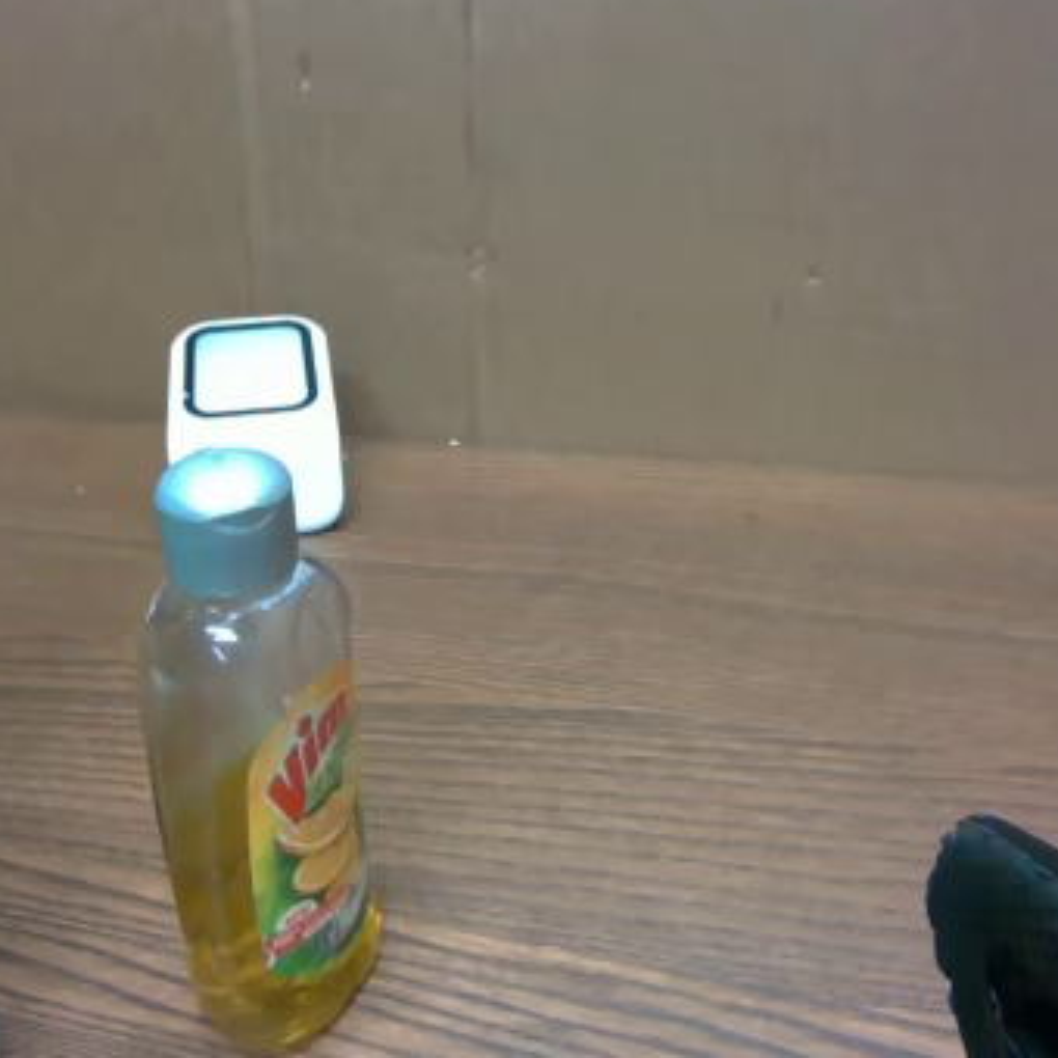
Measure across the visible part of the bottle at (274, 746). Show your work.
True size ≈ 5.0 cm
Opposite edges: (149, 760), (353, 738)
Size in the image = √((353 - 149)² + (760 - 738)²) = 205 px
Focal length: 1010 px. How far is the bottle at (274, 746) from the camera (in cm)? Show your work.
Distance from the camera = focal length · true size / size in the image = 1010 · 5.0 / 205 = 24.6 cm
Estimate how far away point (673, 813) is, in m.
0.353
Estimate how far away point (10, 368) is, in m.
0.735
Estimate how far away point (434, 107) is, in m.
0.576
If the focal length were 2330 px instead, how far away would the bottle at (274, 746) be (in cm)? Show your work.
Distance from the camera = focal length · true size / size in the image = 2330 · 5.0 / 205 = 56.8 cm
